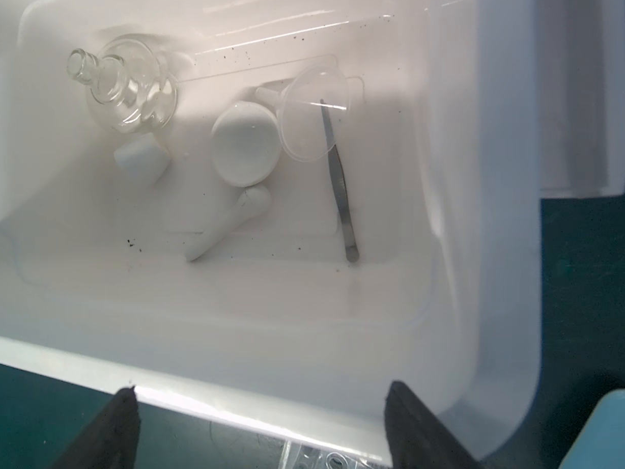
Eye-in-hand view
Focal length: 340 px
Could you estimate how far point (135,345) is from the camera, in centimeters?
~14.4 cm
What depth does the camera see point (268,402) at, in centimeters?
~11.3 cm
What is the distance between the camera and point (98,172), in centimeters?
~30.6 cm
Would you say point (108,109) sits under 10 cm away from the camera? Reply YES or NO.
NO
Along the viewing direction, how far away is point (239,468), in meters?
~0.309 m
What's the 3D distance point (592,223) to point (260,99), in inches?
~9.5 in
